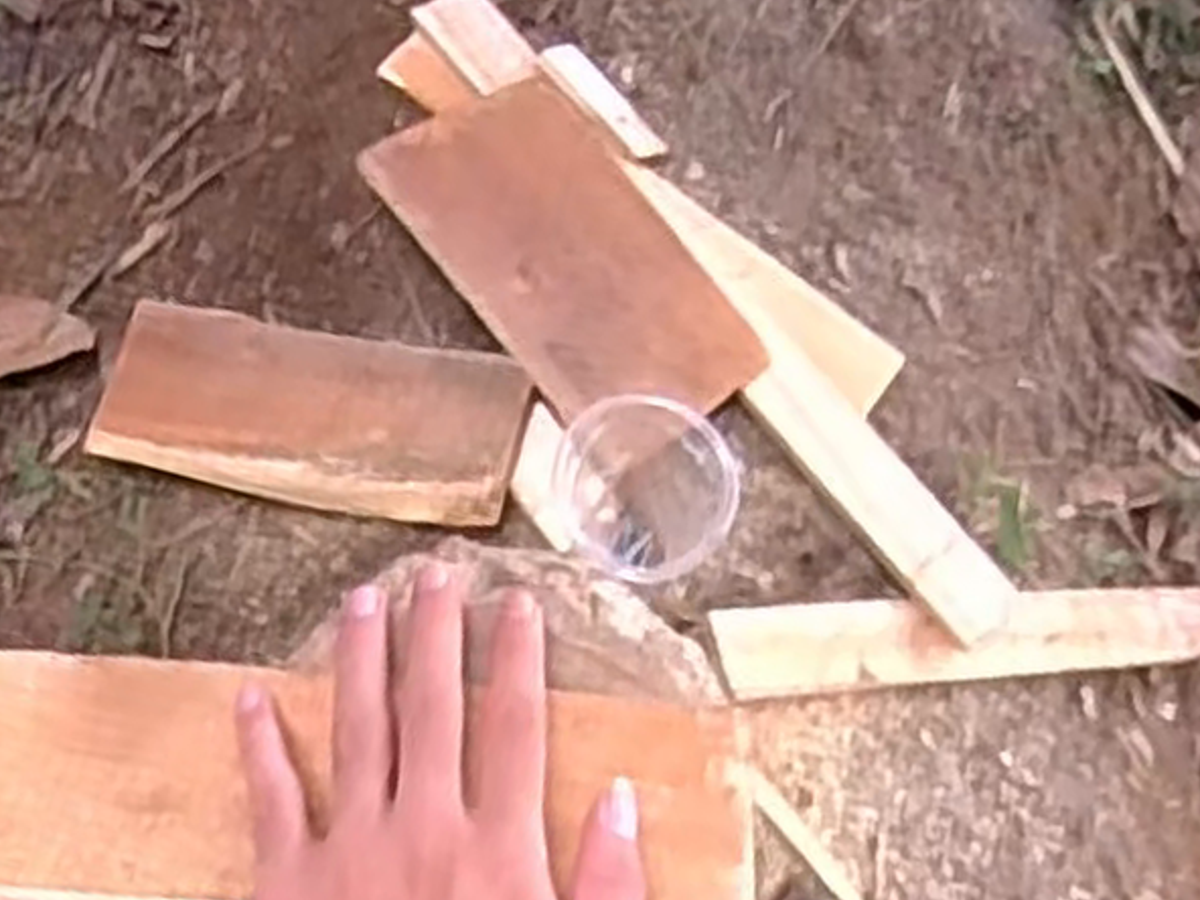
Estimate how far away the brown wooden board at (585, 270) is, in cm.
70.4
